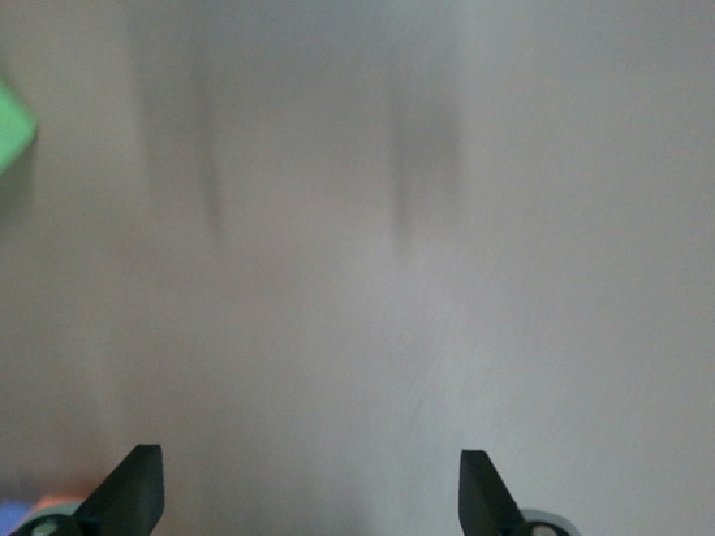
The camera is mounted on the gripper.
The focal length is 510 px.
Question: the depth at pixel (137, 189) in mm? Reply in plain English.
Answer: It's 270 millimetres away.

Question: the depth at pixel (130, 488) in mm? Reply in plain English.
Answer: It's 126 millimetres away.

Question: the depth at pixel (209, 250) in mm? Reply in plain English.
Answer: It's 275 millimetres away.

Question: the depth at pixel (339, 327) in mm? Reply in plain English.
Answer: It's 280 millimetres away.

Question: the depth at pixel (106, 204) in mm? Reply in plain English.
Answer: It's 273 millimetres away.

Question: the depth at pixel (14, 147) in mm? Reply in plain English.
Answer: It's 262 millimetres away.

